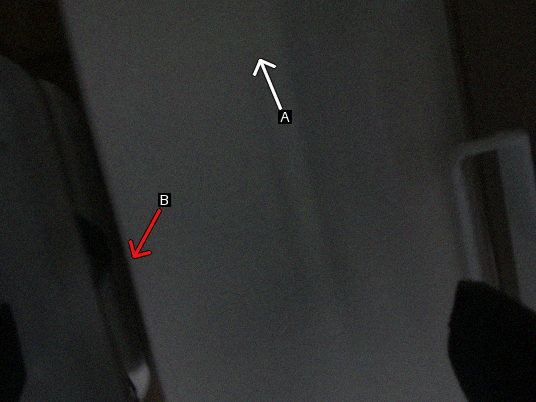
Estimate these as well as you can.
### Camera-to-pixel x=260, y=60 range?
Approx. 0.422 m.

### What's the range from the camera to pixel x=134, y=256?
Approx. 0.370 m.

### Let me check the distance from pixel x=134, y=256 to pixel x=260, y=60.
Approx. 0.226 m.

